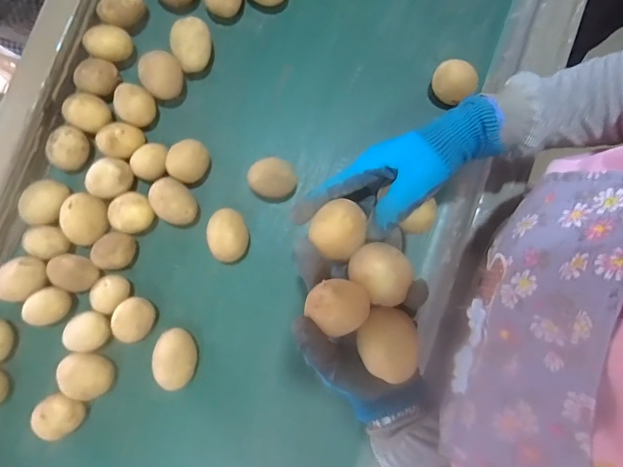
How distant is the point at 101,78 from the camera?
0.520 metres

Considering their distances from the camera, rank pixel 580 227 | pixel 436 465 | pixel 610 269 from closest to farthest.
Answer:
1. pixel 610 269
2. pixel 580 227
3. pixel 436 465

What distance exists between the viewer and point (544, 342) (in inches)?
9.85

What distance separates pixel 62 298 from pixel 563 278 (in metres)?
0.505

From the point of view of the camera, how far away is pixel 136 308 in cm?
49.4

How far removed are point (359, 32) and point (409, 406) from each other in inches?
17.46

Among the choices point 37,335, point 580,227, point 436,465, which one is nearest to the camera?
point 580,227

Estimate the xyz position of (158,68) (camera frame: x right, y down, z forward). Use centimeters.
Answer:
(-18.1, -19.5, 51.4)

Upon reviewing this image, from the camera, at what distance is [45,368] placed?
0.548 m

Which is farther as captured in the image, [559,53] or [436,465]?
[559,53]

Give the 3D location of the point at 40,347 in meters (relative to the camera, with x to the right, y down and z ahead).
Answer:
(-0.342, 0.143, 0.548)

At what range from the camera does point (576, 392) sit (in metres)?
0.227

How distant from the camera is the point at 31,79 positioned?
0.493 m

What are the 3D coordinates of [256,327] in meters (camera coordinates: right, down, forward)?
(-0.069, 0.119, 0.548)

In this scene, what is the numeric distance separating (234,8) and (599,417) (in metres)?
0.545

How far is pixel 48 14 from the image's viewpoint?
49.4 centimetres

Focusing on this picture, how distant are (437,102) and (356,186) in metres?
0.232

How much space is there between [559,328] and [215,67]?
482mm

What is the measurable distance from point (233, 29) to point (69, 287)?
0.376 m

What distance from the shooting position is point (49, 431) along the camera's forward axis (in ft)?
1.582

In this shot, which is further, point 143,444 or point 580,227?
point 143,444

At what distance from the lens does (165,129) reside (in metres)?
0.547

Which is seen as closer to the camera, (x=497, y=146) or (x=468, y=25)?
(x=497, y=146)
